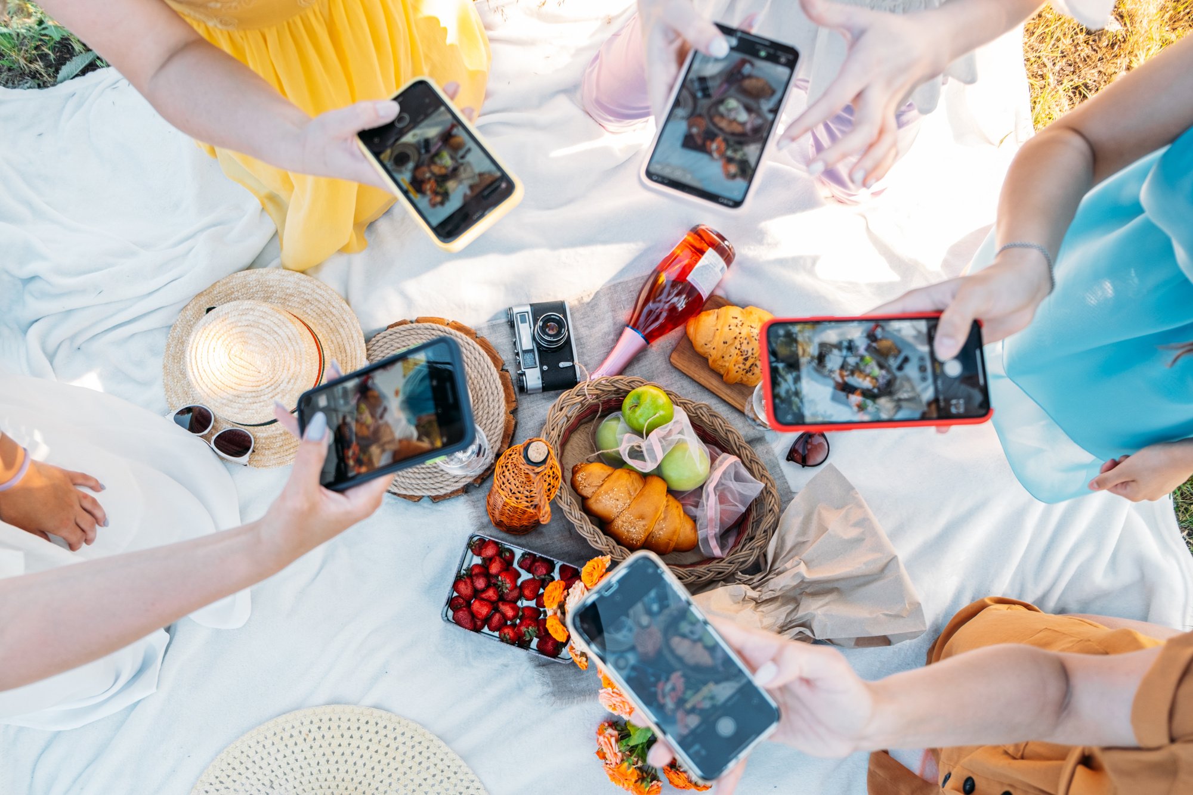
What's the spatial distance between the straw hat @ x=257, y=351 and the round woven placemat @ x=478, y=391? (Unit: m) approximately 0.33 m
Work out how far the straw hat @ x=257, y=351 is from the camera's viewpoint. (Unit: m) approximately 1.26 m
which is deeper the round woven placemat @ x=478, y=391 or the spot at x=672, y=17 the round woven placemat @ x=478, y=391
